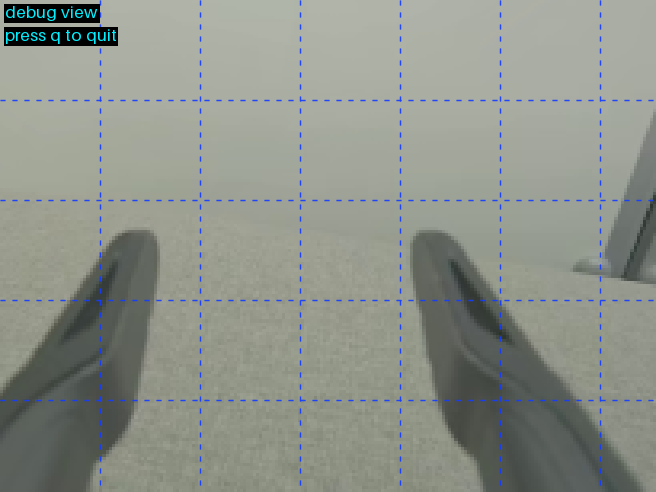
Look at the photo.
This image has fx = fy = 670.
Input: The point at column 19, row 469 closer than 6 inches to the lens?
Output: yes
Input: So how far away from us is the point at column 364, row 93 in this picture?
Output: 27.9 inches
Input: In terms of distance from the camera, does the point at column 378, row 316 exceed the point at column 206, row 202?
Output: no
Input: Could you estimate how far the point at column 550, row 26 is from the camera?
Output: 25.6 inches
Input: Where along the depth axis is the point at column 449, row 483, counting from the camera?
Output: 10.6 inches
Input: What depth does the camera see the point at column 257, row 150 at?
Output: 29.8 inches
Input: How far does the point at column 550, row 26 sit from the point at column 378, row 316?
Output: 16.6 inches
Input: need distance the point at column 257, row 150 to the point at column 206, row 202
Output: 3.7 inches
